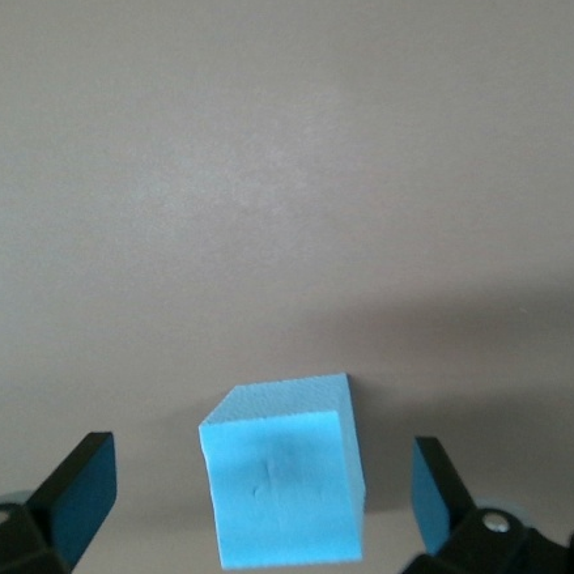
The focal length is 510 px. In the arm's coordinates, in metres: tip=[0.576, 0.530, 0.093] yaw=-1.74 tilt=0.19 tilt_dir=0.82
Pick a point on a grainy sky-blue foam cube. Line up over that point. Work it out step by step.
Grainy sky-blue foam cube: at (279, 439)
Spot straight below the gripper: (282, 421)
Gap right in the image ~ -0.002 m
Gap up in the image ~ -0.007 m
Image right, in the arm's axes = (cos(yaw), sin(yaw)) = (cos(-1.74), sin(-1.74)) = (-0.168, -0.986)
Image up, in the arm's axes = (-sin(yaw), cos(yaw)) = (0.986, -0.168)
Move = gap right * image right + gap up * image up = -0.002 * (-0.168, -0.986) + (-0.007) * (0.986, -0.168) = (-0.007, 0.003) m
Goal = tip + move = (0.576, 0.530) + (-0.007, 0.003) = (0.569, 0.533) m
Distance to move = sqrt((-0.007)**2 + 0.003**2) = 0.008 m
Lined up to begin with (within 0.02 m)? 0.008 < 0.02, so yes
